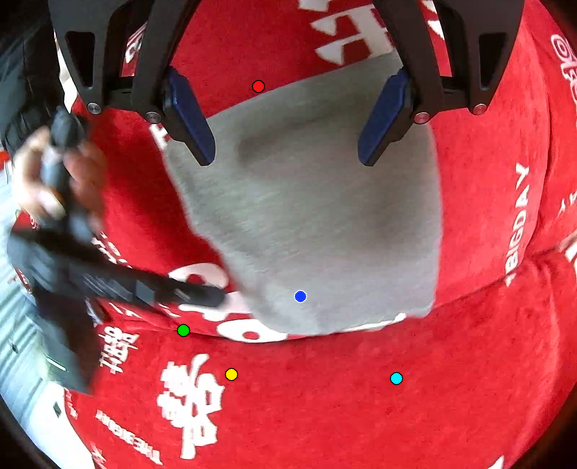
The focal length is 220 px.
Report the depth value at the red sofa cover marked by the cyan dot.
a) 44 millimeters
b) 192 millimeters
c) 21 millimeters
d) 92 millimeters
b)
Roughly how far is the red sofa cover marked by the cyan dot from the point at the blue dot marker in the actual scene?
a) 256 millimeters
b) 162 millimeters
b)
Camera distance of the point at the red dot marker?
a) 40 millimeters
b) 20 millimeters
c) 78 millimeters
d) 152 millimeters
d)
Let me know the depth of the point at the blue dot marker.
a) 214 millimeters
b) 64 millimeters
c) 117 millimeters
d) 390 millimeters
a)
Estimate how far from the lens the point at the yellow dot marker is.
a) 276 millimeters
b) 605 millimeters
a)
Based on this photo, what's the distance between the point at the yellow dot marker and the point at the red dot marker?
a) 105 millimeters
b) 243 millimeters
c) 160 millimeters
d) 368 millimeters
d)
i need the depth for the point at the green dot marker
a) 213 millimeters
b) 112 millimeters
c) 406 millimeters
c)
